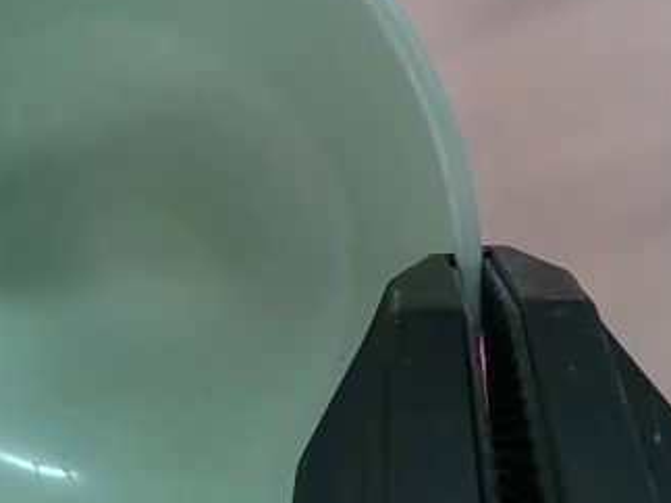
The photo places point (x=379, y=339) at a depth of 0.074 metres.
The photo places point (x=23, y=102) at a depth of 0.138 metres.
The photo places point (x=659, y=127) at a depth of 0.242 metres.
The photo places point (x=335, y=319) at a depth of 0.131 metres.
The photo places point (x=65, y=131) at a depth of 0.140 metres.
